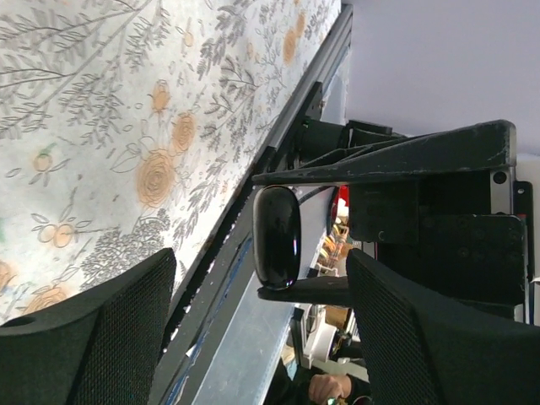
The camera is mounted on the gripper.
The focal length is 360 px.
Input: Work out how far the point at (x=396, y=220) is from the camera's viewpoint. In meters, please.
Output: 0.213
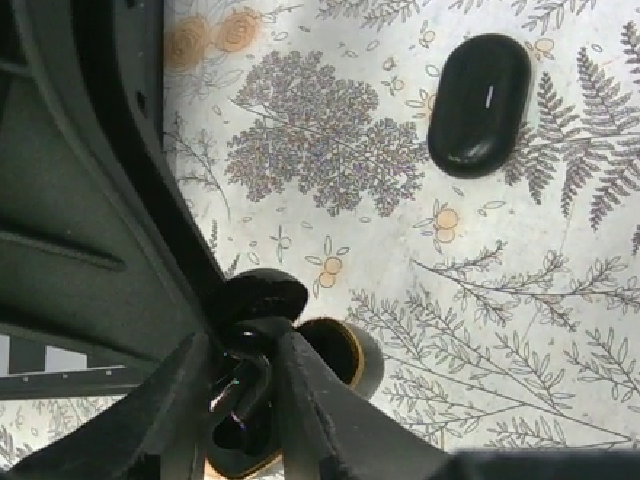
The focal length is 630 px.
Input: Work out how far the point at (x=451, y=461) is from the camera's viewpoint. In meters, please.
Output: 0.037
